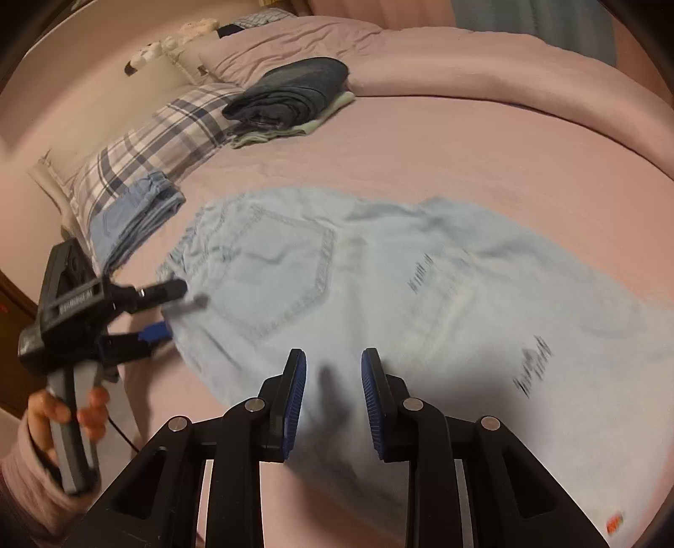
the surface at 513,406 distance to camera (cm) = 9.9
the plaid pillow at 148,148 camera range (cm) = 44.7
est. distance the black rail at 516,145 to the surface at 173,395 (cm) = not in the image
the surface at 318,127 distance from lens (cm) = 41.0
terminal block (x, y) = not in this picture
